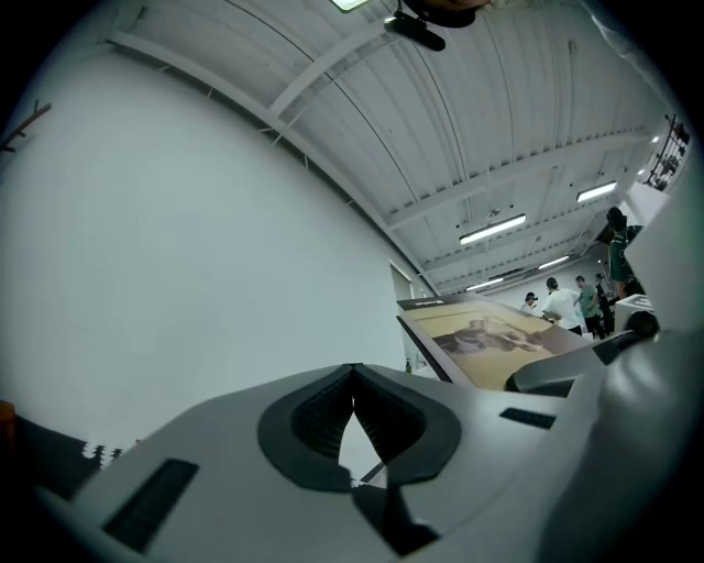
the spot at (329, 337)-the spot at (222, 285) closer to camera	spot at (222, 285)
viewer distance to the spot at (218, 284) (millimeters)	618
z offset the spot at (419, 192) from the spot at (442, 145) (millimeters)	621
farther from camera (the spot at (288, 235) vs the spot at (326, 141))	spot at (326, 141)
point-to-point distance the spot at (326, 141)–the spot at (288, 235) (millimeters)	1158
